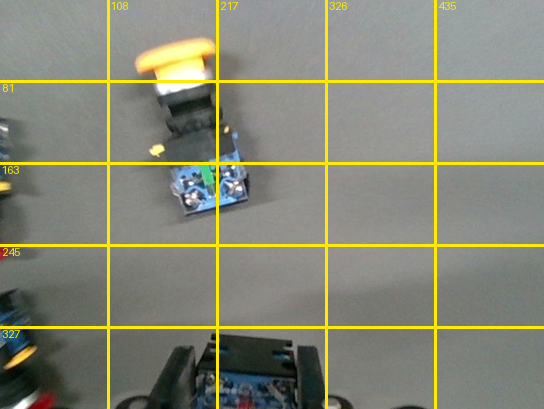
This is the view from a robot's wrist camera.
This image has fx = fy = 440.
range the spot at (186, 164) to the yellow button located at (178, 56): 48 mm
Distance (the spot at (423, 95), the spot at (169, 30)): 136 mm
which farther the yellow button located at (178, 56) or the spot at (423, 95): The spot at (423, 95)
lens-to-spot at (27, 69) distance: 224 mm
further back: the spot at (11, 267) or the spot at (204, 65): The spot at (11, 267)
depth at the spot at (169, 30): 223 mm
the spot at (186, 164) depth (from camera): 207 mm
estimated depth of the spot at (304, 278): 251 mm
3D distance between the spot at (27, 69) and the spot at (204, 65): 97 mm
